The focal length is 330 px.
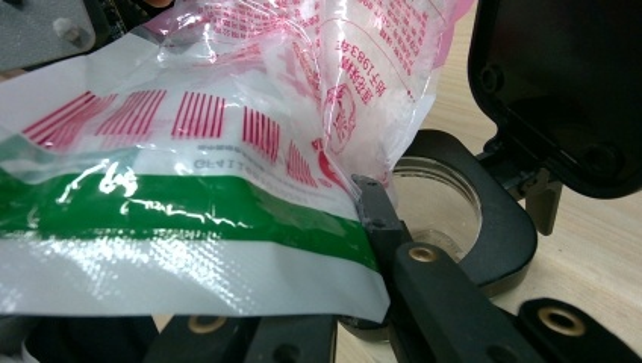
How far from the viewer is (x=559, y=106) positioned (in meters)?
0.10

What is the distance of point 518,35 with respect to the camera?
0.346ft

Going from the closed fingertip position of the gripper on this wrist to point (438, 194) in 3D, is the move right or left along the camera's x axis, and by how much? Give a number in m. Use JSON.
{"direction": "right", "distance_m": 0.043}

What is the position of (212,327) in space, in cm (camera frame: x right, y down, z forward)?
(-1.8, 2.4, 5.4)

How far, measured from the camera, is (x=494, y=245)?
0.10 m

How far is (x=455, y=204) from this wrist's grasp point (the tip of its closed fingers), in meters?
0.06

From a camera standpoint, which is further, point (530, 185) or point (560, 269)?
point (560, 269)

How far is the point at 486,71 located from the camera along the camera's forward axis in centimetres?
12.4

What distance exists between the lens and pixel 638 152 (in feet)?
0.26

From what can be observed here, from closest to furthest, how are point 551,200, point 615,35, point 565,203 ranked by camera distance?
point 615,35 → point 551,200 → point 565,203

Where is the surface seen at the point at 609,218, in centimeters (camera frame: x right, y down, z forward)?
(15.4, 2.0, 17.4)

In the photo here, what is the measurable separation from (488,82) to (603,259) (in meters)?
0.12

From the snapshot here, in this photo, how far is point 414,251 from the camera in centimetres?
7.3

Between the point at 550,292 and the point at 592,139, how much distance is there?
0.10 metres

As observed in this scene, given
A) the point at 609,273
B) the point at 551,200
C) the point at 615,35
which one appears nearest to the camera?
the point at 615,35

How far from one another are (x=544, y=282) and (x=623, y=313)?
0.03 metres

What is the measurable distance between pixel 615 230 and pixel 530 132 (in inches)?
4.25

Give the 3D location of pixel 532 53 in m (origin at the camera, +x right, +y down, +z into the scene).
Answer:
(0.066, -0.040, 0.102)

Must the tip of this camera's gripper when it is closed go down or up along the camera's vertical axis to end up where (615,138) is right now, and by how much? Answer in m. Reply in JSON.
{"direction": "up", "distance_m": 0.018}

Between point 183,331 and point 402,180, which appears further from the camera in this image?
point 402,180

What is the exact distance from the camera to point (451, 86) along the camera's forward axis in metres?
0.28

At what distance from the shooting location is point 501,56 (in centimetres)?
11.6

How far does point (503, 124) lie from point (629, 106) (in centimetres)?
4.5

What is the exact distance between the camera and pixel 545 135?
106mm

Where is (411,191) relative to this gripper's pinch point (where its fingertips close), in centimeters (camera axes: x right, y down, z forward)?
(3.3, -0.2, 4.1)
